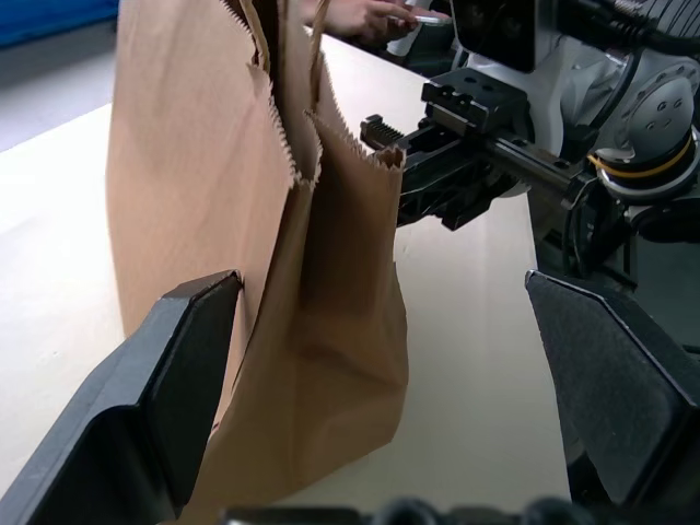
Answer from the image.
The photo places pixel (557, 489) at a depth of eight inches.
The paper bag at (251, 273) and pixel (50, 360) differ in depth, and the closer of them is the paper bag at (251, 273).
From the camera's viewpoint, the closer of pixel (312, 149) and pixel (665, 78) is pixel (312, 149).
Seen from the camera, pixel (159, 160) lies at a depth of six inches.
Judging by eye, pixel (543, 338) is four inches from the camera.
